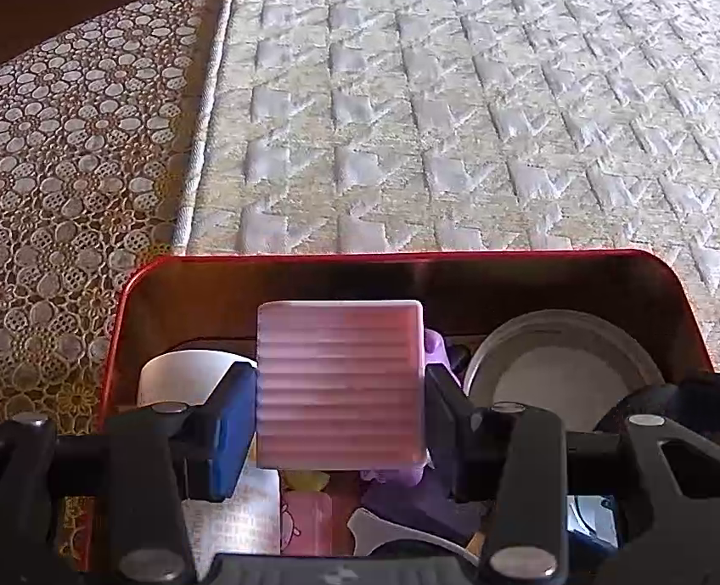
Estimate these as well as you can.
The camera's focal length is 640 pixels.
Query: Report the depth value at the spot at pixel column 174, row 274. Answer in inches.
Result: 7.5 inches
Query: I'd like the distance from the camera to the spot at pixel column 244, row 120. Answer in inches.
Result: 12.4 inches
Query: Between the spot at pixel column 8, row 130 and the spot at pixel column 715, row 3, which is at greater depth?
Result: The spot at pixel column 715, row 3
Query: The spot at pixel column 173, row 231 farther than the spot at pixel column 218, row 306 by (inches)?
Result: 2.9 inches
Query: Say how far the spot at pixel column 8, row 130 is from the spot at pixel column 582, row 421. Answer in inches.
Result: 12.7 inches
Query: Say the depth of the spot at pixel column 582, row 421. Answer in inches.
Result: 8.0 inches
